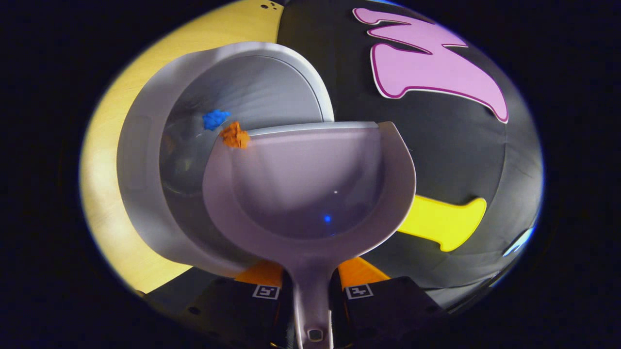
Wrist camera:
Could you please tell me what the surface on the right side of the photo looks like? It is a smooth, dark grey or black surface.
Between the point at <384, 73> and the dustpan at <311, 194>, what's the distance (mm)? Number only. 410
How far apart are the point at <250, 208> and the point at <226, 198> in real space, point to point (mm)? Number only. 27
Give me the depth of the dustpan at <311, 194>. (Unit: mm) Number only. 149
how far apart the point at <280, 155> and the point at <410, 243>
(Unit: mm) Number only. 475
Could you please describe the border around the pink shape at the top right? A darker pink line with a pale edge
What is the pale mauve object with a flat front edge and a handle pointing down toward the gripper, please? A dustpan
